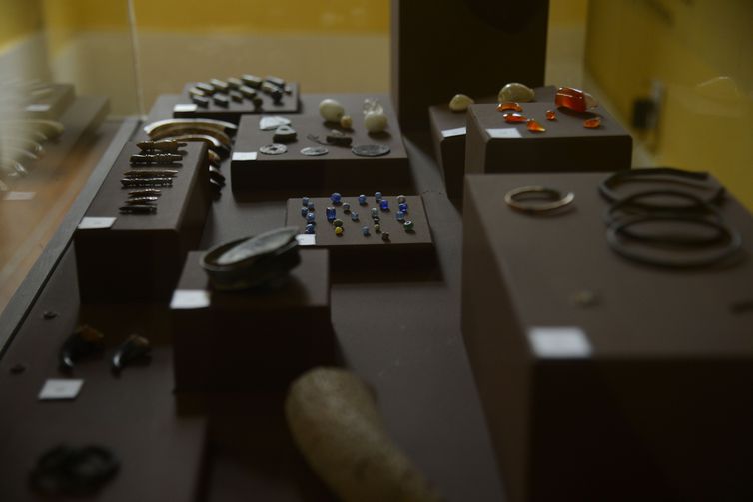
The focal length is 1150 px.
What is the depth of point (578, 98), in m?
1.194
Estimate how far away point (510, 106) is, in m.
1.056
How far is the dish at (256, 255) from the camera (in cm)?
100.4
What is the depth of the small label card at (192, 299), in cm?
77.1
